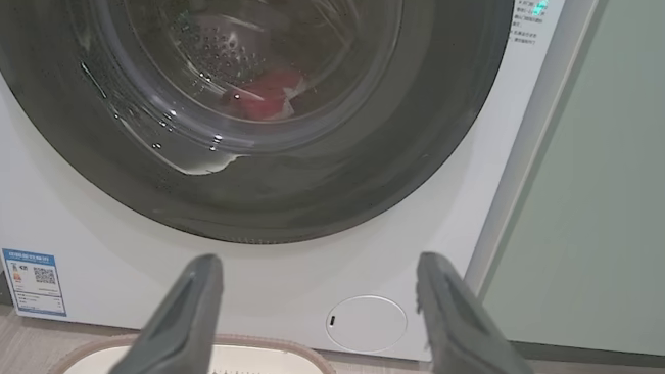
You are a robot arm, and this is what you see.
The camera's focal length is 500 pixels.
What is the depth value of pixel [455, 10]? Estimated at 45.3 centimeters.
What's the distance to the clothes at [266, 92] from the camera position? It's roughly 56.5 centimeters from the lens.
What is the depth value of pixel [402, 136]? Roughly 51.3 centimeters from the viewpoint.
For this image, determine the depth of pixel [491, 235]. Pixel [491, 235] sits about 64.6 centimeters away.
What distance is there between the clothes at [266, 92] and pixel [124, 117]? It comes to 15.3 centimeters.
Let me check the distance from pixel [401, 175] to pixel [455, 10]. Roughly 16.7 centimeters.
What's the z-distance of pixel [401, 175] from the camera? It's roughly 52.9 centimeters from the lens.
